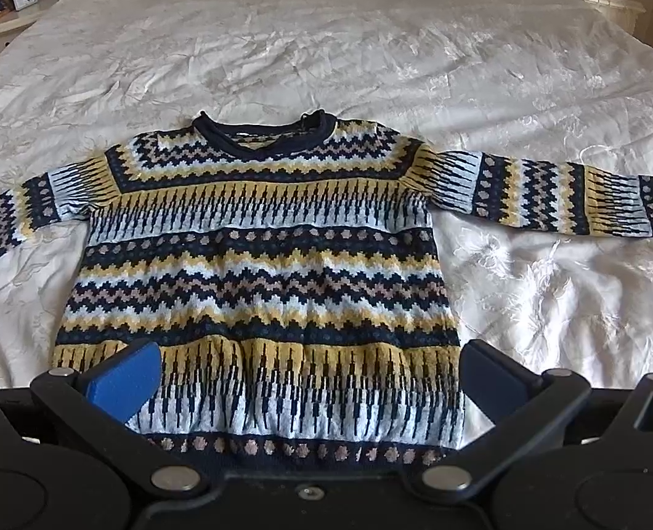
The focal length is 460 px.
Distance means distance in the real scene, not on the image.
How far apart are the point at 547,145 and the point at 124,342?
0.573 metres

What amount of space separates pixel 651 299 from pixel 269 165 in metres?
0.478

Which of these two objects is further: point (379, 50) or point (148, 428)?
point (379, 50)

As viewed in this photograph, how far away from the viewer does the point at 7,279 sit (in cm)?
44.1

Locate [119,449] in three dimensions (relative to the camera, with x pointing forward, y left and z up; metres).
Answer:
(0.063, 0.032, -0.029)

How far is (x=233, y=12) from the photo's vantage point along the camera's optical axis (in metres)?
0.947

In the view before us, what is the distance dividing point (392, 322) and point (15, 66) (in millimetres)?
1008

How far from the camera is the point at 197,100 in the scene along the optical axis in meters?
0.676

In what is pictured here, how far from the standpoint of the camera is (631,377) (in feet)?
1.196

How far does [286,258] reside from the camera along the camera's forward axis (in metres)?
0.458

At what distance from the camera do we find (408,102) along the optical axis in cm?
65.9

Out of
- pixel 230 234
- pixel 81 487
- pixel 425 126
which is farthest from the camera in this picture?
pixel 425 126

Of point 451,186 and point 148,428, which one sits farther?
point 451,186

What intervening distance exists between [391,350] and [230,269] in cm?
17.8

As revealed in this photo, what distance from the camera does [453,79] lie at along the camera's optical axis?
0.719 m

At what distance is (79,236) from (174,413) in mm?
266

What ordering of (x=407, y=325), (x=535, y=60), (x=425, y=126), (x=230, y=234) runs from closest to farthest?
1. (x=407, y=325)
2. (x=230, y=234)
3. (x=425, y=126)
4. (x=535, y=60)

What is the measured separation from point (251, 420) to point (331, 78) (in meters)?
0.568

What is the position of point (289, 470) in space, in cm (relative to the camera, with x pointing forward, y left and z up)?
(33.6, 2.8, -16.3)

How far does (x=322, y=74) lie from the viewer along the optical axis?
0.719 meters

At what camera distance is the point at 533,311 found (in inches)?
16.60

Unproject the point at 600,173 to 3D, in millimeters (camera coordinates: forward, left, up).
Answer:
(514, -360, 116)

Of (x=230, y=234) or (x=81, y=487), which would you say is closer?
(x=81, y=487)
